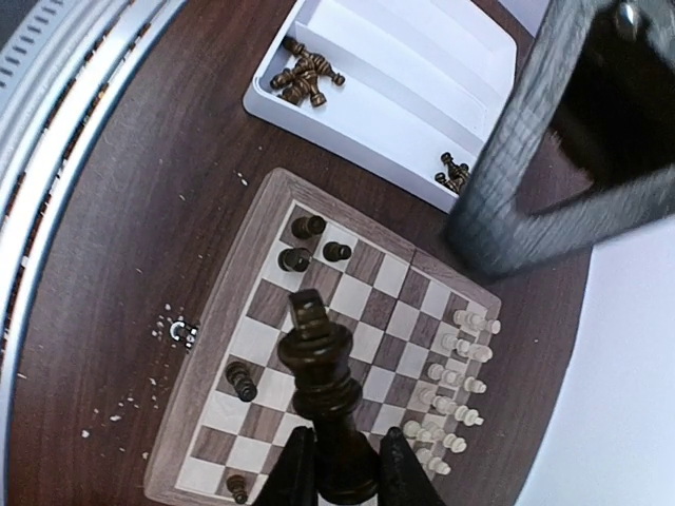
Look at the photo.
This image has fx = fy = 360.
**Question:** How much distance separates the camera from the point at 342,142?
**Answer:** I'd say 28.7 centimetres.

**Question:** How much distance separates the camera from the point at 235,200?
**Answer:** I'd say 27.3 centimetres.

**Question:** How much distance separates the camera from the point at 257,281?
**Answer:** I'd say 25.6 centimetres.

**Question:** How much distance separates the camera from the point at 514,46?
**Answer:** I'd say 39.1 centimetres.

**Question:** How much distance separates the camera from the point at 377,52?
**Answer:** I'd say 33.2 centimetres.

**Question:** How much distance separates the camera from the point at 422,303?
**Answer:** I'd say 32.3 centimetres.

